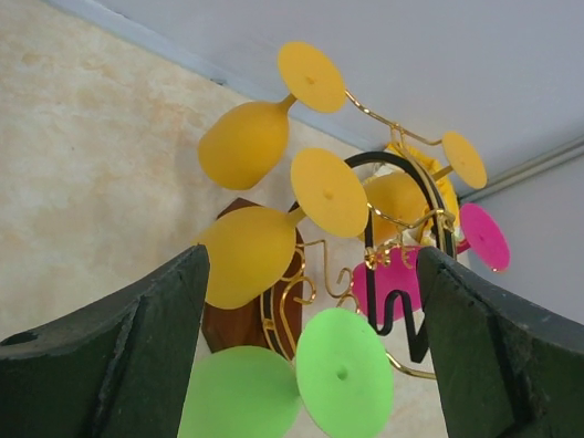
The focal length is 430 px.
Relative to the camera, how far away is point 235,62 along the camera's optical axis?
26.09 inches

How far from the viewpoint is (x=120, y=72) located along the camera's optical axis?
56.3 cm

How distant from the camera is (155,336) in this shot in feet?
0.339

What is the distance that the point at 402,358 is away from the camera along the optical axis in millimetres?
685

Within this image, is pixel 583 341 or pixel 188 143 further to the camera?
pixel 188 143

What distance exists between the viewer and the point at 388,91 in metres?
0.716

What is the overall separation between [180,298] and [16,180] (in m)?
0.414

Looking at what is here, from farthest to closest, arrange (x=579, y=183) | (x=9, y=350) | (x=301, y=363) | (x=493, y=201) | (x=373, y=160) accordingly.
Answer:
(x=493, y=201) > (x=579, y=183) > (x=373, y=160) > (x=301, y=363) > (x=9, y=350)

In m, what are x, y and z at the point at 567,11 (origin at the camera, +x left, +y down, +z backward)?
(-0.384, -0.288, -0.567)

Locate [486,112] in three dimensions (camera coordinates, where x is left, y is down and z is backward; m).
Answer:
(-0.353, -0.194, -0.760)

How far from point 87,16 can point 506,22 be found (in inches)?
22.58

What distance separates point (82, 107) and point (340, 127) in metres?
0.438

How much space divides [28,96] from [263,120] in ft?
0.895

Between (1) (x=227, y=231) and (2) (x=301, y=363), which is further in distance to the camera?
(1) (x=227, y=231)

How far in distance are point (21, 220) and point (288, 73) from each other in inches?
11.86

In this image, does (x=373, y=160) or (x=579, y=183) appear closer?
(x=373, y=160)

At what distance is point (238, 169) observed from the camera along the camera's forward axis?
46.0 cm

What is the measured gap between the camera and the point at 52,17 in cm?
53.4

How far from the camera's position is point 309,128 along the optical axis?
753 millimetres

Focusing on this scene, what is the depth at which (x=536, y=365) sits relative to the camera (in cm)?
6.9

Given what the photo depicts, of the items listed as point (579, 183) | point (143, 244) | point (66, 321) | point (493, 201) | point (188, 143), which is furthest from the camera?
point (493, 201)

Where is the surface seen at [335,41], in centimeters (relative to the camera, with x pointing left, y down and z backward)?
(-6.5, -26.3, -62.6)

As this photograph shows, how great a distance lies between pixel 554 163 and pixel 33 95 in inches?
35.65
